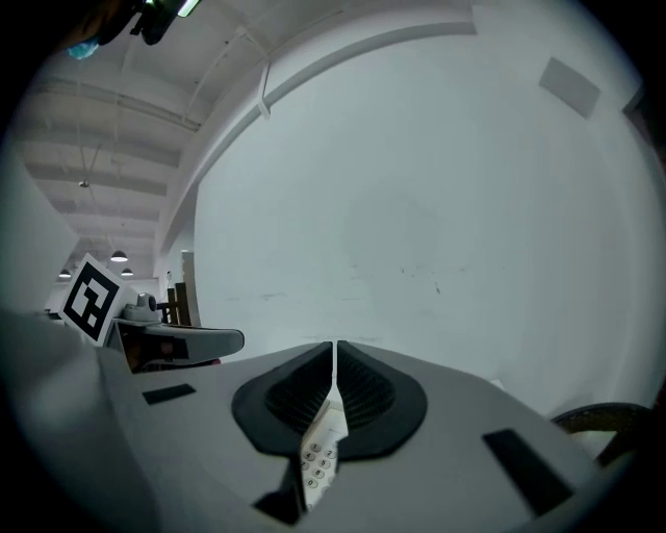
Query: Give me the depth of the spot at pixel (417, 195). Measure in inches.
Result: 14.1 in
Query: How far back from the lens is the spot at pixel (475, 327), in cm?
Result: 29.1 cm
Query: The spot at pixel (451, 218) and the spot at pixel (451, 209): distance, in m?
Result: 0.022 m
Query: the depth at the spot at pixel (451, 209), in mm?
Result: 323 mm
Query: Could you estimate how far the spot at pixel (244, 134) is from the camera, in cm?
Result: 78.4 cm
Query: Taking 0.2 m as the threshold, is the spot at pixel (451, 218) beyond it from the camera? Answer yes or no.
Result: Yes
